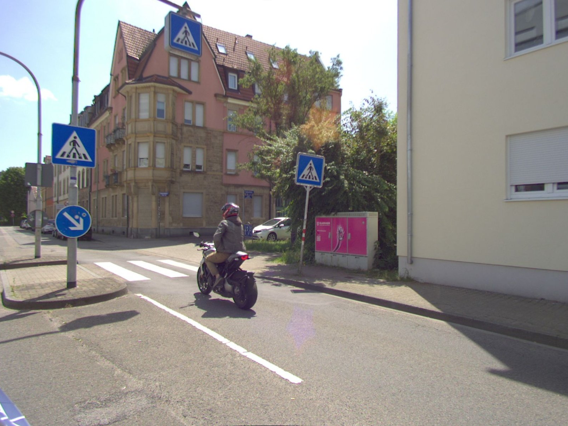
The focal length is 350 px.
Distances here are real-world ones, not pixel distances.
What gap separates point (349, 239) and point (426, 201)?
101 inches

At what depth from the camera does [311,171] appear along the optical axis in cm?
933

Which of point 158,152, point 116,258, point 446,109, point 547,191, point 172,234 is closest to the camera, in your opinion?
point 547,191

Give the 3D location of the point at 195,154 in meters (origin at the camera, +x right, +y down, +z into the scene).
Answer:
(-6.74, -4.33, 26.70)

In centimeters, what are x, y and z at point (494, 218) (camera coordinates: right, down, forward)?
(424, 10, 733)

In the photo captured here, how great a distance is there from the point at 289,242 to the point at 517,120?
10.8 metres

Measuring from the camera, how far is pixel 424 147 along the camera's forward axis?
841cm

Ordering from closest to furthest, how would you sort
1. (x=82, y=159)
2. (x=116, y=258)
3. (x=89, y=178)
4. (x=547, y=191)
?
(x=547, y=191) → (x=116, y=258) → (x=89, y=178) → (x=82, y=159)

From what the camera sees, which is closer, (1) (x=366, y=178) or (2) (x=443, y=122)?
(2) (x=443, y=122)

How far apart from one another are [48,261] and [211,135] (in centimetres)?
1952

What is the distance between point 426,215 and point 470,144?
174 cm

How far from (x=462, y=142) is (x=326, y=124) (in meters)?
4.57

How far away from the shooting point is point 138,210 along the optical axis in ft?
81.9

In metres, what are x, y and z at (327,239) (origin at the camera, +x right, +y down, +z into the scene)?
(1.31, 0.80, 10.86)

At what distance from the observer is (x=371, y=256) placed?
32.5 feet

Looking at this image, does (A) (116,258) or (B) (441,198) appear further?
(A) (116,258)

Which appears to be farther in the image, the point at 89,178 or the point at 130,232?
the point at 89,178

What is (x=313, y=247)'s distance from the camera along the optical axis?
37.0 ft

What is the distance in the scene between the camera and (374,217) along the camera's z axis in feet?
33.0

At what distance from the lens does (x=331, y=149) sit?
1095 centimetres

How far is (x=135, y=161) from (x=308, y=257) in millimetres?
18642

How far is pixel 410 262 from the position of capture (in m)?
8.69

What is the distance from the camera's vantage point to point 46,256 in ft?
34.2
